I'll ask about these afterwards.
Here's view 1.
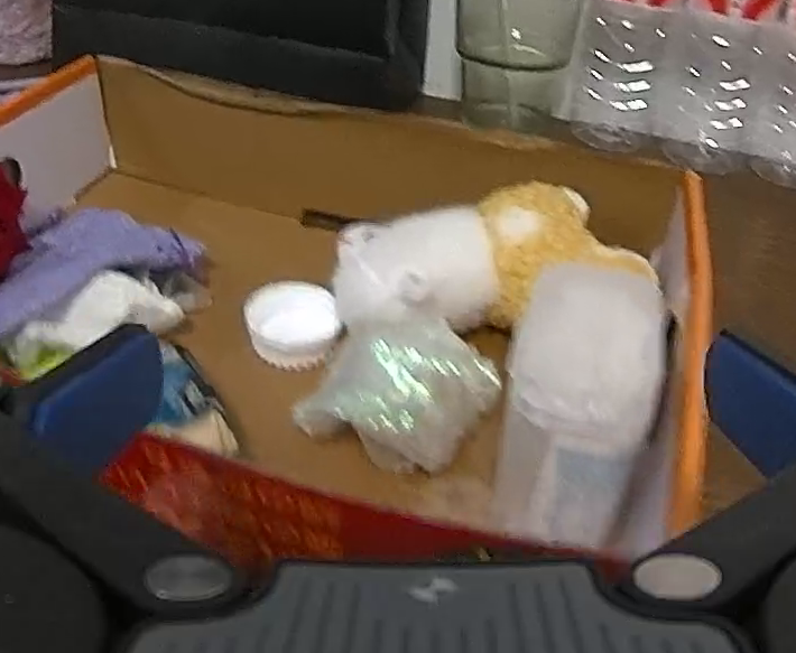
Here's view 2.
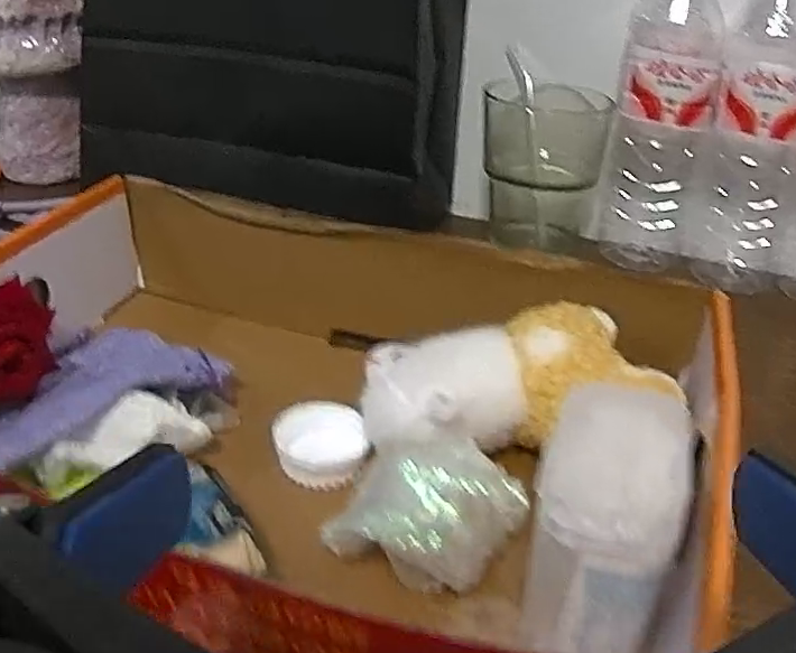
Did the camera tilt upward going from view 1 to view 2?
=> yes
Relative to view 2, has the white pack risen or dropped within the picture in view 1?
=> risen
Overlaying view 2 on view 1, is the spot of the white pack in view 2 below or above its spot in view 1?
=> below
